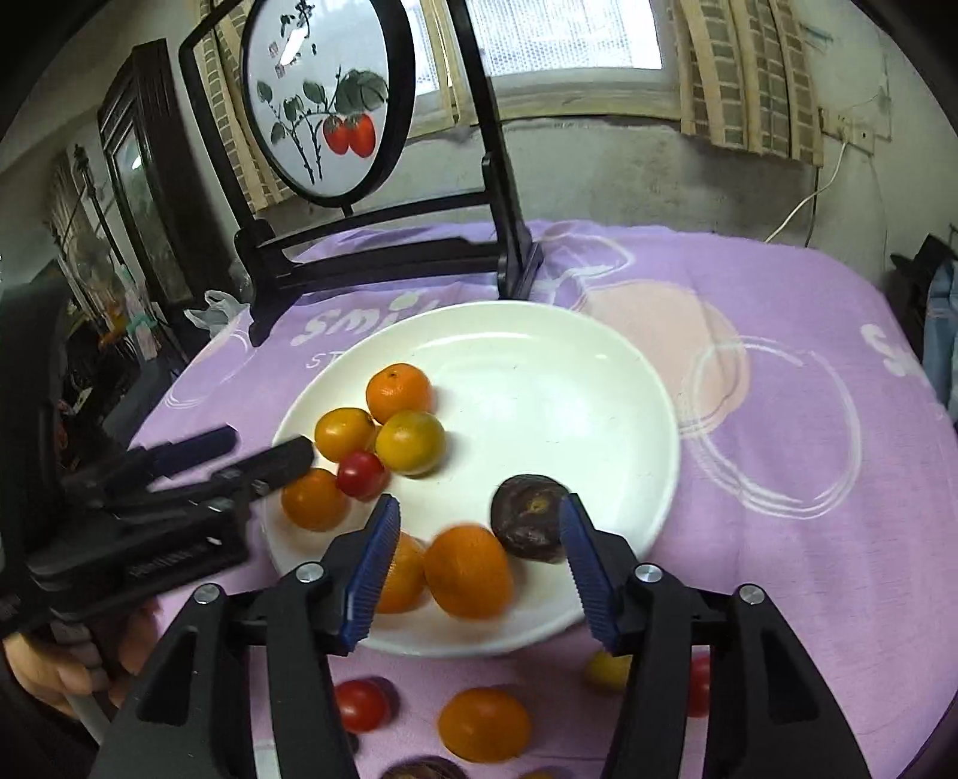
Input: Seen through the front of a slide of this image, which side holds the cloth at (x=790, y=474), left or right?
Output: Right
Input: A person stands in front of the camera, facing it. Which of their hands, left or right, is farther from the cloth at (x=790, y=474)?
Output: Right
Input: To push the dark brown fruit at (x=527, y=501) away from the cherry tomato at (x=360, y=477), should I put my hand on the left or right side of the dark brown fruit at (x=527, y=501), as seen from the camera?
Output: Left
